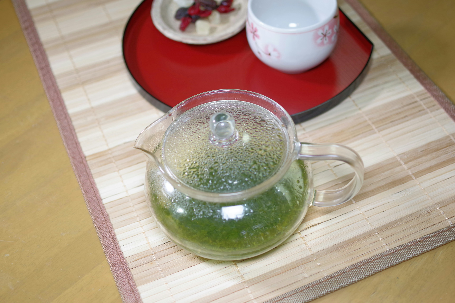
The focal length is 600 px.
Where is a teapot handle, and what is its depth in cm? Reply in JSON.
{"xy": [338, 156], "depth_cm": 40.8}
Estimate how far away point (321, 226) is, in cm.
48.2
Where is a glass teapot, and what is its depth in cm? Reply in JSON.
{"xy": [235, 175], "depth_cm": 41.0}
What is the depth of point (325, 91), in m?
0.561
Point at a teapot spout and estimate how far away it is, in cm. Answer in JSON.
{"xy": [153, 135], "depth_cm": 45.4}
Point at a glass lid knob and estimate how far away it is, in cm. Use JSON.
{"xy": [223, 128], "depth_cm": 41.1}
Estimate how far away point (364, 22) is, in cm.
63.9
